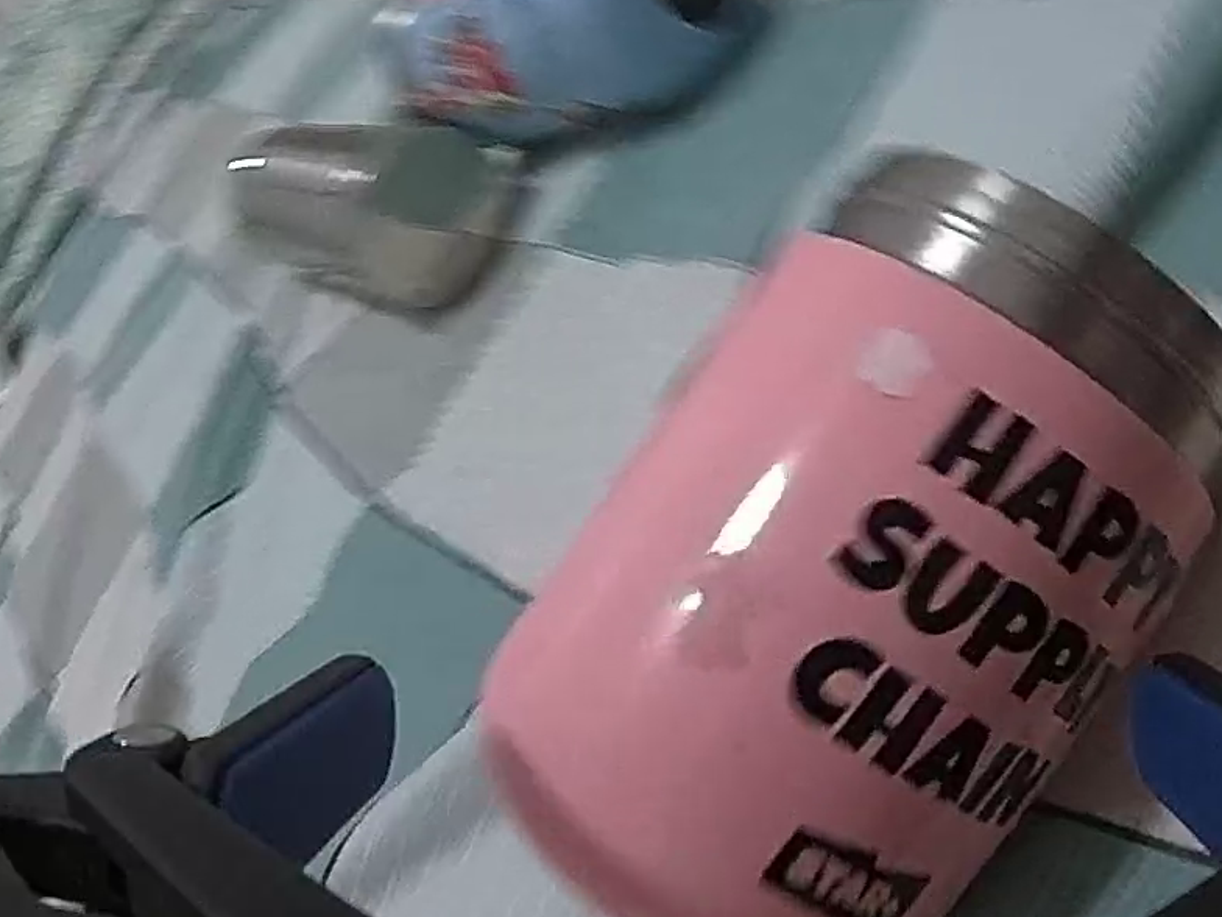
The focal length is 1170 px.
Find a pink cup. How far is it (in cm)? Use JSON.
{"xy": [923, 509], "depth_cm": 13.8}
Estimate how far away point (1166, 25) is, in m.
0.230
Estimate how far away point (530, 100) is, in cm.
36.0
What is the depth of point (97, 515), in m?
0.479
